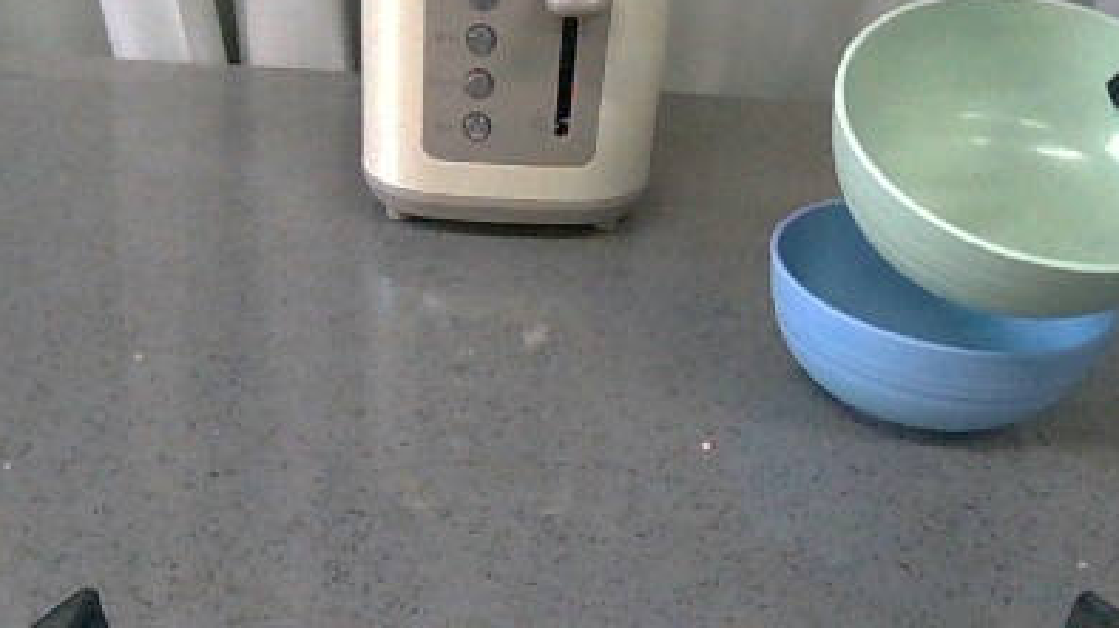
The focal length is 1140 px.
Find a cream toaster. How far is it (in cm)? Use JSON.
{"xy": [515, 12], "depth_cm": 51.6}
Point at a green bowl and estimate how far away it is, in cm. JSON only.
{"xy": [1038, 149], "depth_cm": 45.2}
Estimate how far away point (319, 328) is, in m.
0.505
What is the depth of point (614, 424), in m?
0.448
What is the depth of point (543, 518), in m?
0.398
